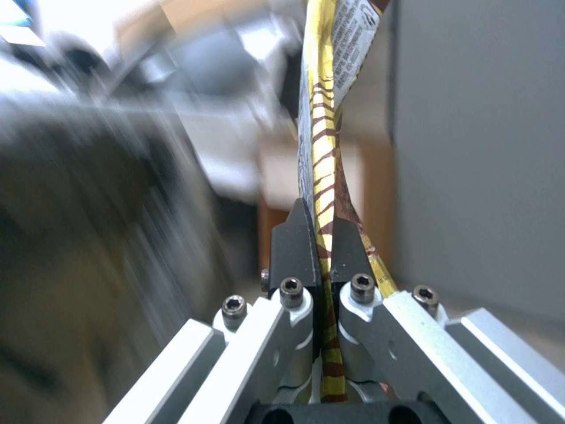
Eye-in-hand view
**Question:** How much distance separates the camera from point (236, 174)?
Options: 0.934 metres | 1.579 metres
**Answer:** 0.934 metres

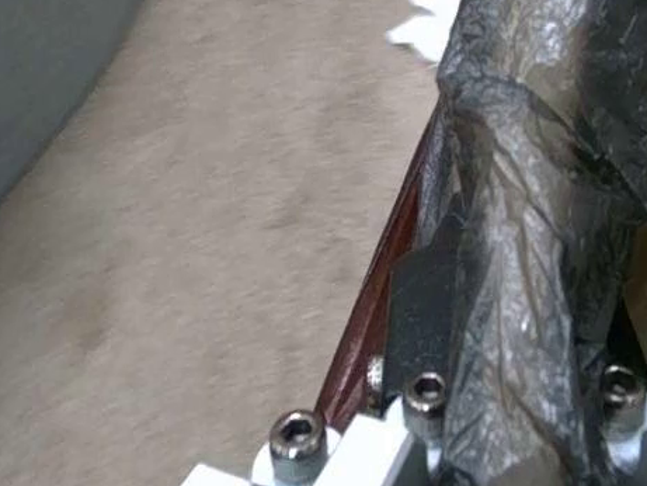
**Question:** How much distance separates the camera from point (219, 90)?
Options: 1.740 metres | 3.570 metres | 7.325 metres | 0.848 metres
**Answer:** 0.848 metres

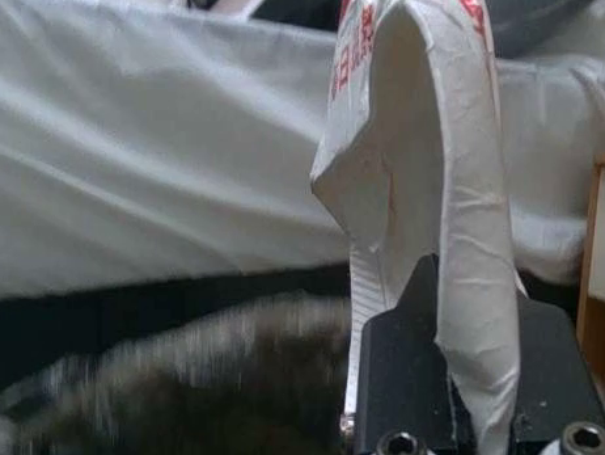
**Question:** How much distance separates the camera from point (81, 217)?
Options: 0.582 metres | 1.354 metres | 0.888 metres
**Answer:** 0.582 metres

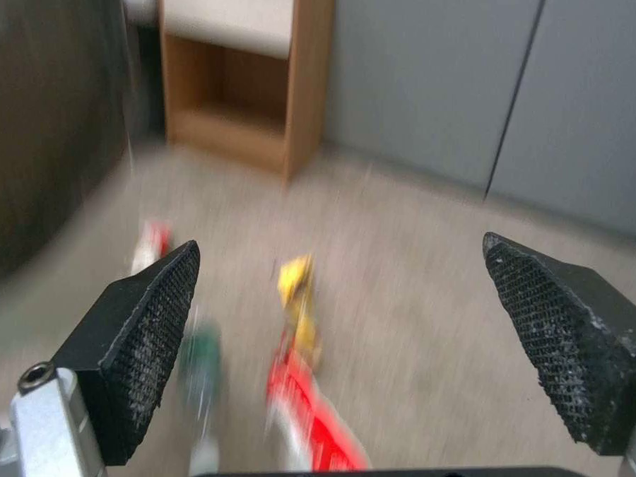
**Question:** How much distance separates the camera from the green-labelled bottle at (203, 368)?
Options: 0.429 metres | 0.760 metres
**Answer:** 0.429 metres

